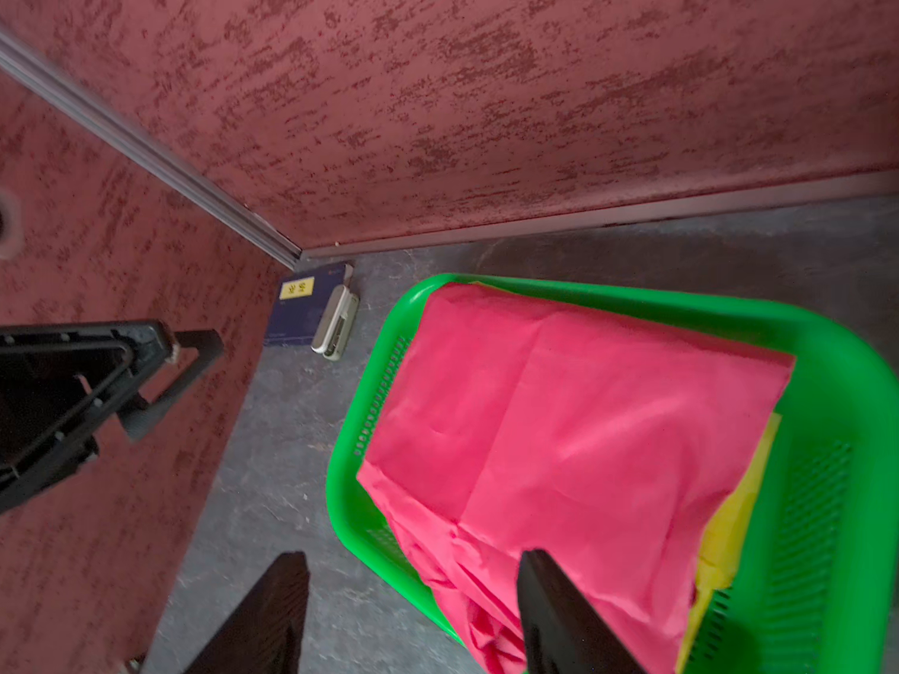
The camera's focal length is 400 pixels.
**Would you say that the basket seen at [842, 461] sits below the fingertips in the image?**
No.

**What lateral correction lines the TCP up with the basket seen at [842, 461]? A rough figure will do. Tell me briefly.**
Looks like 24 cm right.

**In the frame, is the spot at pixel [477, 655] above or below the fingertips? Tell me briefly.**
In the frame, the spot at pixel [477, 655] is below the fingertips.

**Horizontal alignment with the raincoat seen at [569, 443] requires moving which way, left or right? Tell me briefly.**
Right, judging by the image.

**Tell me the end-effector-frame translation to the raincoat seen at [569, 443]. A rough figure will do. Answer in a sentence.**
The gripper should go 10 cm right, 8 cm down and 14 cm forward.

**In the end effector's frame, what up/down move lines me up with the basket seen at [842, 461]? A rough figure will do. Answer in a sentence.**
The gripper's vertical error to the basket seen at [842, 461], expressed in its own frame, is 6 cm down.

